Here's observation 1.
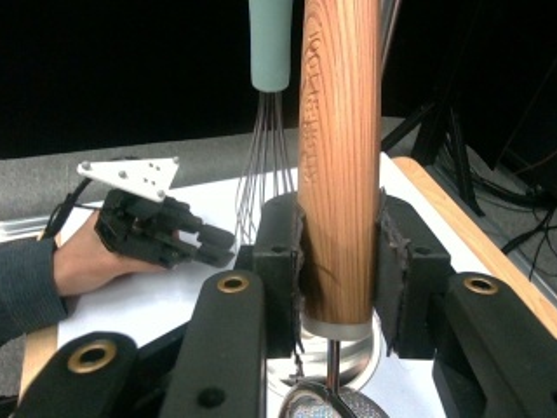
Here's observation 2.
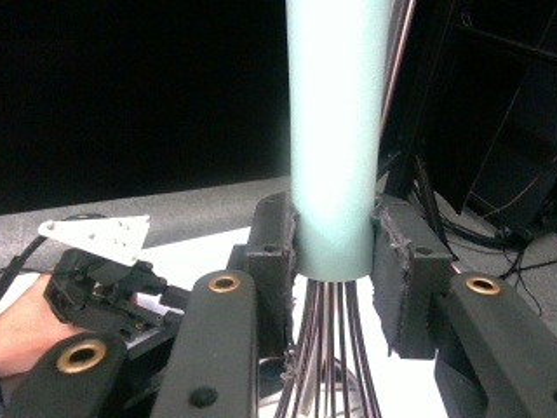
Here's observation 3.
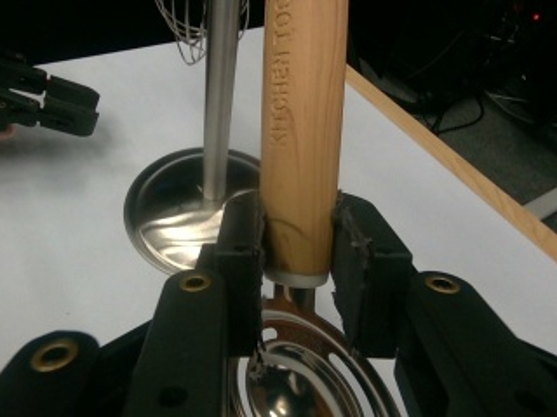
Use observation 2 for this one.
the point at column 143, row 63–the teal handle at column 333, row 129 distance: 119.5cm
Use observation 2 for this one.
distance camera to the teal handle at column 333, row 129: 8.9cm
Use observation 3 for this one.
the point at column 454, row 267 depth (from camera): 33.6cm
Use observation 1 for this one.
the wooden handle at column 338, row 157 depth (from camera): 9.3cm
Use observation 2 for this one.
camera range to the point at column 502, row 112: 121.4cm
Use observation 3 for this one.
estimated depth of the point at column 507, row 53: 161.7cm
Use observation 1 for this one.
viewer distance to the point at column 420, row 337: 7.9cm
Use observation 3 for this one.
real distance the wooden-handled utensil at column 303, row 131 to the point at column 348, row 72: 49.0cm
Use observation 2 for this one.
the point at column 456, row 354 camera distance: 6.6cm
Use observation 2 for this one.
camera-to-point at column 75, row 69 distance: 107.1cm
